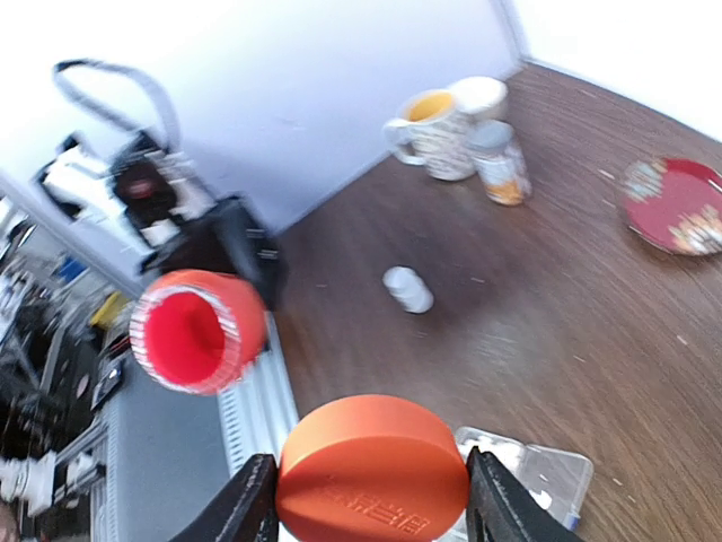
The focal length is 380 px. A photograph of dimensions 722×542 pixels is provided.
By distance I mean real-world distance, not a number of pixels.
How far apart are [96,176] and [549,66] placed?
2.643 feet

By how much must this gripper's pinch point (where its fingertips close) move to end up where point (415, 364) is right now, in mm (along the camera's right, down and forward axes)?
(55, 57, 340)

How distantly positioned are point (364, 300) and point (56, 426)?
11.950 ft

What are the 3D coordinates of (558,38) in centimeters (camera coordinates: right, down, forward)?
(37.5, -44.6, 58.9)

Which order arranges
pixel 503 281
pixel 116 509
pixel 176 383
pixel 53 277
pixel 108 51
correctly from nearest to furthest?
pixel 176 383
pixel 503 281
pixel 108 51
pixel 116 509
pixel 53 277

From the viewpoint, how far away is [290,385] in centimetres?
50.3

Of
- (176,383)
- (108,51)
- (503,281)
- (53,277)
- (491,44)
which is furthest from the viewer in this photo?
(53,277)

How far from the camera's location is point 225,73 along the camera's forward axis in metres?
0.583

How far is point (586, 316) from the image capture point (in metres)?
0.358

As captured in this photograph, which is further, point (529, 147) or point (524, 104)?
point (524, 104)

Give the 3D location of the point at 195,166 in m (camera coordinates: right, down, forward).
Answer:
(-0.323, -0.192, 0.660)

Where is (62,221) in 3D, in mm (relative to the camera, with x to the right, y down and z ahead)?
(-618, -94, 605)

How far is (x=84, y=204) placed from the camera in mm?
431

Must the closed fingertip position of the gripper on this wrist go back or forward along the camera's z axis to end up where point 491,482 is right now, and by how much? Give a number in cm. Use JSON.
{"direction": "back", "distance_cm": 1.8}

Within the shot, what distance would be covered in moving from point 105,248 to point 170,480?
1.591 ft

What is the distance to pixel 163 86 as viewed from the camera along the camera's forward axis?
55.3 cm

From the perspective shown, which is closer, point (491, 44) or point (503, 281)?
point (503, 281)

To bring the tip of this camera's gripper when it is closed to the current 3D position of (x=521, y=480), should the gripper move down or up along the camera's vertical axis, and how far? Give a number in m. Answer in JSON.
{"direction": "down", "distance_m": 0.142}

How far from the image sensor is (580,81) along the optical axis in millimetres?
577

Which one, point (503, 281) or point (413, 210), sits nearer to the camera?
point (503, 281)

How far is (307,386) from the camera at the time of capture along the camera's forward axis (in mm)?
489

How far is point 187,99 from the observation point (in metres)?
0.585

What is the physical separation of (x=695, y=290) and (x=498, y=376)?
0.786 ft

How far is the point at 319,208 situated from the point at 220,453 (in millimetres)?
467

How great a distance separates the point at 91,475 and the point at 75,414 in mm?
2794

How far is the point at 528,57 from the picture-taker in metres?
0.716

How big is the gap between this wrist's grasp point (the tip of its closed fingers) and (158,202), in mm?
204
